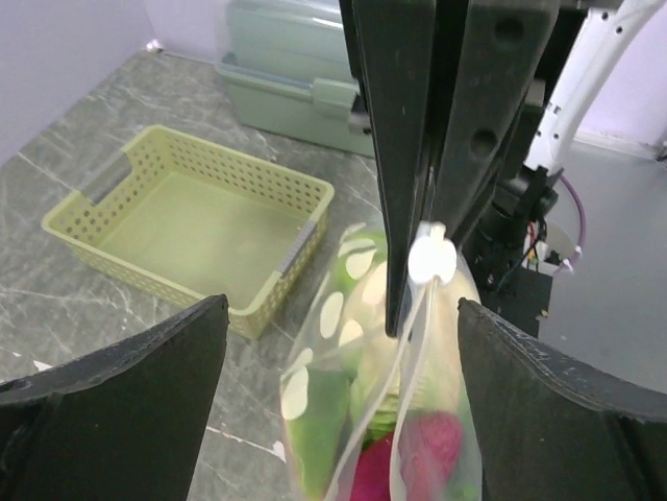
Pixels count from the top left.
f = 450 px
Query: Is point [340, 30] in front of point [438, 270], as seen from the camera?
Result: Nope.
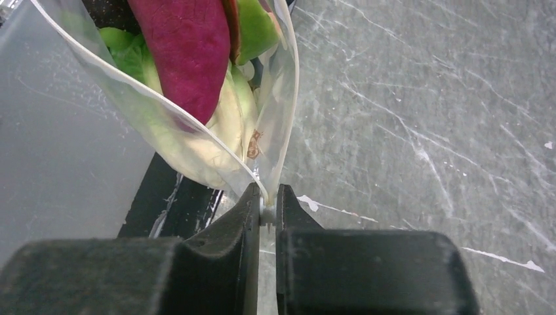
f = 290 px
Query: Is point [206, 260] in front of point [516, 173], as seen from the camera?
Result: Yep.
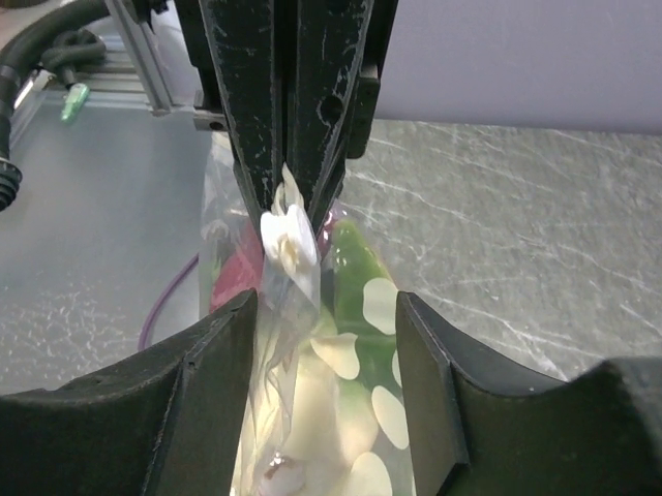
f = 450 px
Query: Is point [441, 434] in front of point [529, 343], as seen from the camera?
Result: Yep.
